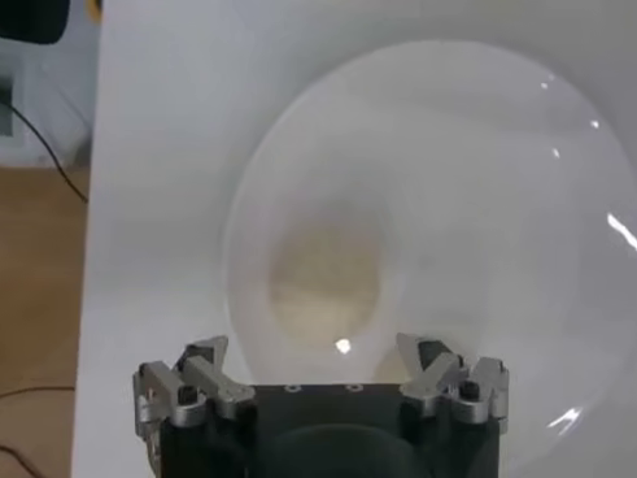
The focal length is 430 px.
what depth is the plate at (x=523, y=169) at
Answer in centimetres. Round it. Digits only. 33
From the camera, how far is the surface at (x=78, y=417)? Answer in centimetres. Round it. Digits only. 30
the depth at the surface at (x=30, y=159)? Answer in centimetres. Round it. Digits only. 79
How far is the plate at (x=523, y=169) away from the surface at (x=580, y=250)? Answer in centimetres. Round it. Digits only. 8
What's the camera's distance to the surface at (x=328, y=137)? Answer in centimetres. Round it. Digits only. 30
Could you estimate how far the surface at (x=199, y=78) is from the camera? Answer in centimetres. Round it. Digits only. 30
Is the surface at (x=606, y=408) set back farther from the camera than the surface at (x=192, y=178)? yes
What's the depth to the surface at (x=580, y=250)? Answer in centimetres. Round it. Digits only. 34
